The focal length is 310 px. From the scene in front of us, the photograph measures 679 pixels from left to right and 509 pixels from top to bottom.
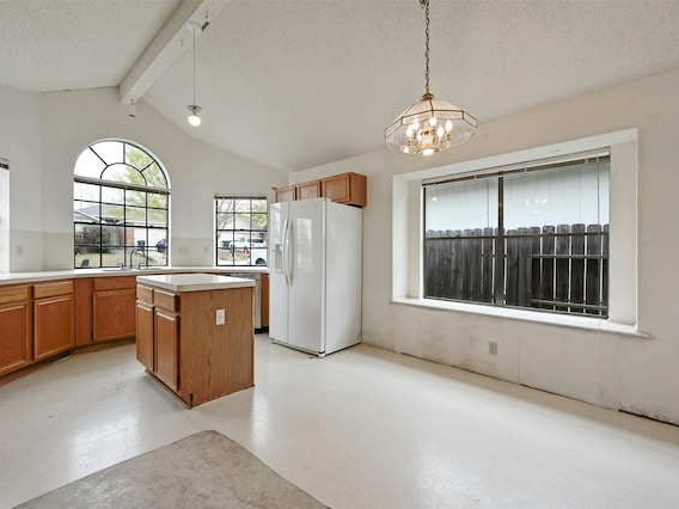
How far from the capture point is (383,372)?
3102 millimetres

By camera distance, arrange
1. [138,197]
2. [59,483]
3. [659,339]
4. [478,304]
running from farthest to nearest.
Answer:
[138,197] → [478,304] → [659,339] → [59,483]

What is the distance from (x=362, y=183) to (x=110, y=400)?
330 centimetres

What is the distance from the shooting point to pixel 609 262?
2.80m

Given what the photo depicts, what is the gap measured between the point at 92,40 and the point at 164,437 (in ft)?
11.5

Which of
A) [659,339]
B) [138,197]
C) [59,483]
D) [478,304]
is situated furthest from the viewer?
[138,197]

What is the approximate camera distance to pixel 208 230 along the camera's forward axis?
493 centimetres

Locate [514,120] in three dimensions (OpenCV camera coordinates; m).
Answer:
(1.57, -1.21, 2.90)

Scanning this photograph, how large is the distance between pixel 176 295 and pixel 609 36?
345cm

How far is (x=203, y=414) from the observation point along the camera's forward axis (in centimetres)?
221

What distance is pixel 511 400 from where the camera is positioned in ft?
8.40

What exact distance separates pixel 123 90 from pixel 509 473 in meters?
5.43

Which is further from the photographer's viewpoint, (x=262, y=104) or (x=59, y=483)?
(x=262, y=104)

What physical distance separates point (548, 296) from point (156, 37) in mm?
4669

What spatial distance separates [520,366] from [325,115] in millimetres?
3175

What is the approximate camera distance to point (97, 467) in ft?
5.39

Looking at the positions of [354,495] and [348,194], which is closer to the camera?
[354,495]

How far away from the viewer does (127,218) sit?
14.3 feet

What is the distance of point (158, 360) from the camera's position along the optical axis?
2.54 m

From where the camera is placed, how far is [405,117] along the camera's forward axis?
178cm

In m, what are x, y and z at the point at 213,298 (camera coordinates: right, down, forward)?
(-0.99, 0.34, 2.42)

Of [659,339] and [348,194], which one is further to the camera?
[348,194]

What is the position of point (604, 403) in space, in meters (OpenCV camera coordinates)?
(2.02, 1.14, 2.50)
